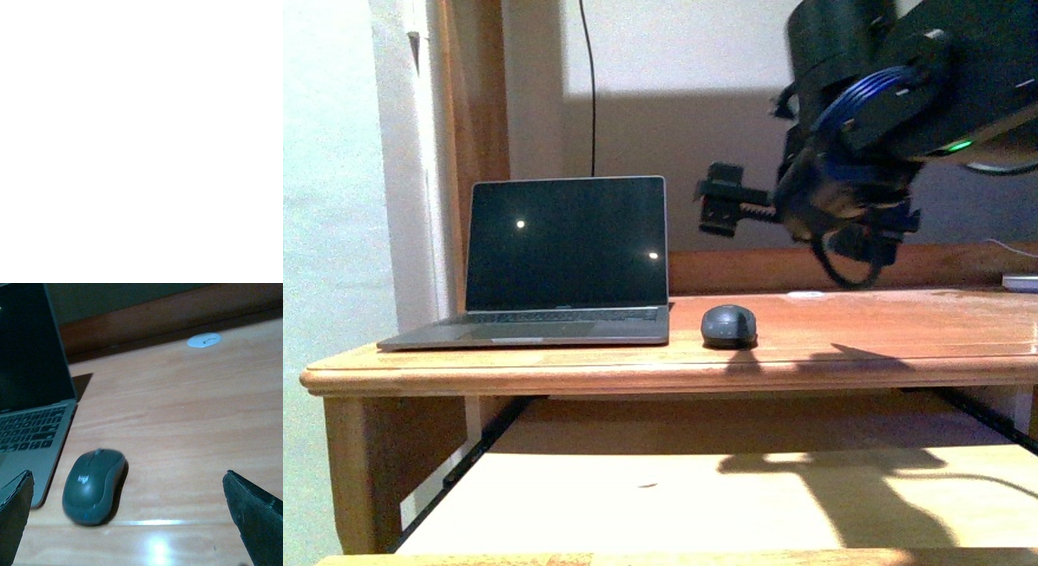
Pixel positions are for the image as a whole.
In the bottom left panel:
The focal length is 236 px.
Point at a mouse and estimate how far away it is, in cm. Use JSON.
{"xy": [94, 485], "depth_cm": 22.5}
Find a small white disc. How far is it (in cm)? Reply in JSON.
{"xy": [204, 340], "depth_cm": 47.5}
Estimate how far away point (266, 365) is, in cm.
35.7
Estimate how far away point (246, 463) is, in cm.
23.8
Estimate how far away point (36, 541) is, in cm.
23.2
